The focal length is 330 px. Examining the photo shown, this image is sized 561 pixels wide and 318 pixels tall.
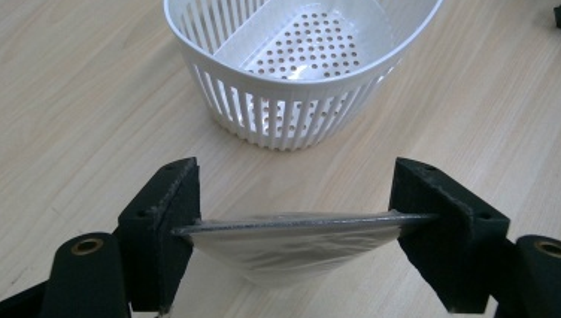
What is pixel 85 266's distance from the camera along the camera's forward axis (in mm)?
60

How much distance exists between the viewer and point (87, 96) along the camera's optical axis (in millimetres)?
244

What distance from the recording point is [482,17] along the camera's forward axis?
0.943ft

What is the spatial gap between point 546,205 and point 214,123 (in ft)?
0.800

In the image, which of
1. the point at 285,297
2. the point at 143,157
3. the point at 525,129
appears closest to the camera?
the point at 285,297

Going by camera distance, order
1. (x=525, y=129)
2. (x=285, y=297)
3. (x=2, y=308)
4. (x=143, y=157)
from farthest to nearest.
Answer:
(x=525, y=129), (x=143, y=157), (x=285, y=297), (x=2, y=308)

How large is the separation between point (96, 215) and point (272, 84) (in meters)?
0.160

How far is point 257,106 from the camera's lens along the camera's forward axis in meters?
0.166

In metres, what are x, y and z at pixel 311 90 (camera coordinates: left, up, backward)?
(-0.013, 0.030, -0.144)

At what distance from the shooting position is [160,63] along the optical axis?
10.10 inches

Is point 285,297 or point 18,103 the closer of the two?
point 285,297

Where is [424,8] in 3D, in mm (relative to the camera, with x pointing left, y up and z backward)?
(-79, 83, -181)

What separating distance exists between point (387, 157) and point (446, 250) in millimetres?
169

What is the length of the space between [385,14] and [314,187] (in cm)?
13.8

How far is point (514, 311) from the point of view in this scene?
6.3 centimetres

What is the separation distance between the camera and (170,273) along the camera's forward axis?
74mm

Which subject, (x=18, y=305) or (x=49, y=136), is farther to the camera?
(x=49, y=136)

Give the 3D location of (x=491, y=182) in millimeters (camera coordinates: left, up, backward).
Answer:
(-151, -17, -237)

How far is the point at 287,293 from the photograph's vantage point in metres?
0.205

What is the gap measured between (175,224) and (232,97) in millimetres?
105

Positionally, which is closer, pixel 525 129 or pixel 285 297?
pixel 285 297

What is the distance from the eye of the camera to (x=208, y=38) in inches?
8.19

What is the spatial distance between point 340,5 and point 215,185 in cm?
18.0
